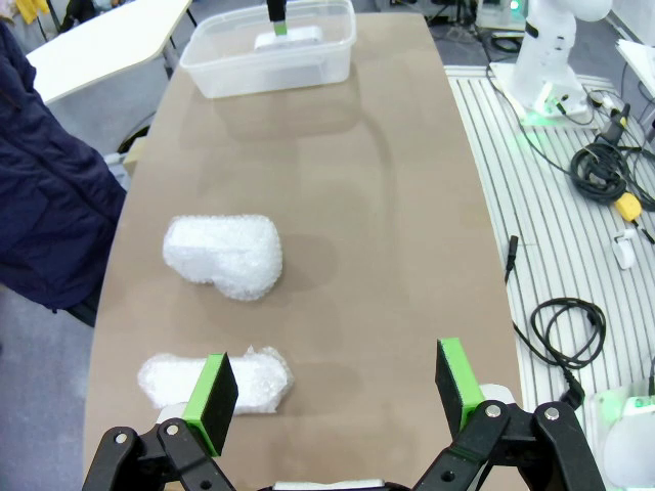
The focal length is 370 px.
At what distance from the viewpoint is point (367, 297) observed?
1.542 ft

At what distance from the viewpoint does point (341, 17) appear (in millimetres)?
662

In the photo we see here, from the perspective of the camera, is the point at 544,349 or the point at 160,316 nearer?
the point at 160,316

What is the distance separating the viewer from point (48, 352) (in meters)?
1.494

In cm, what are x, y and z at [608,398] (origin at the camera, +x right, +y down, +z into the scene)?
(46.4, 24.6, 46.4)

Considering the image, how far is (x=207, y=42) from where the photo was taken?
2.223ft

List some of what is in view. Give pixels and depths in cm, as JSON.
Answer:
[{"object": "tub", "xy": [236, 72], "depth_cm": 60.8}]

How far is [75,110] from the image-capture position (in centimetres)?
226.7

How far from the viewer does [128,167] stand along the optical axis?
1575 millimetres

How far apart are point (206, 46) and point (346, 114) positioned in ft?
1.158

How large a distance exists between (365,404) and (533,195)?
0.532 meters

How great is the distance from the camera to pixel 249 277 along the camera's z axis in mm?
430

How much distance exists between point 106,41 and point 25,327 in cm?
164.1

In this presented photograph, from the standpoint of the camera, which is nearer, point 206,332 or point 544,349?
point 206,332

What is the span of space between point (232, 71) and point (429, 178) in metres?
0.396

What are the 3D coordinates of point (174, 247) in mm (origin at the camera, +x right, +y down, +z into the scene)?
(-196, -5, 438)

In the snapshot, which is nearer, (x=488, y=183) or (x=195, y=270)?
(x=195, y=270)

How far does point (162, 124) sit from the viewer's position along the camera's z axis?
669mm
